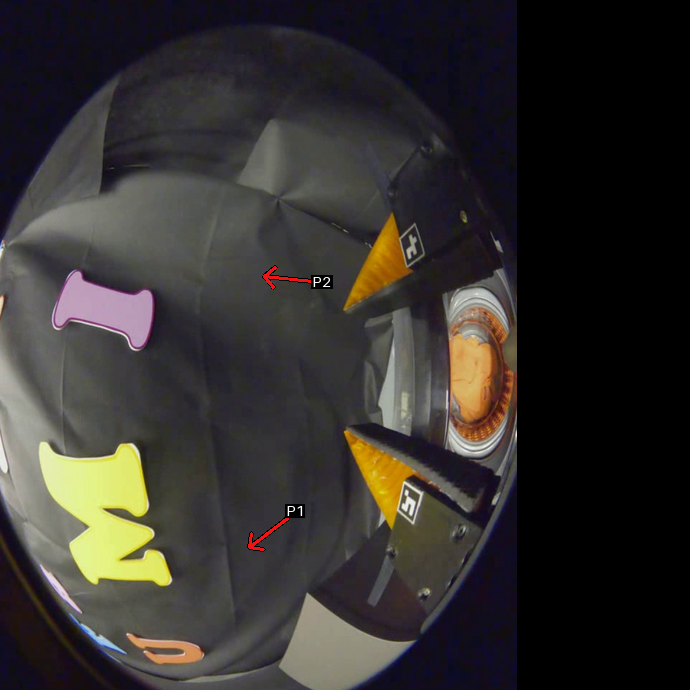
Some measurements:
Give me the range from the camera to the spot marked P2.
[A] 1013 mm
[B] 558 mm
B
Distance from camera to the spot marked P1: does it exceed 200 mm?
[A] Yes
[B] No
A
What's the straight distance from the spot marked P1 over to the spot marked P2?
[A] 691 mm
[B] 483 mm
A
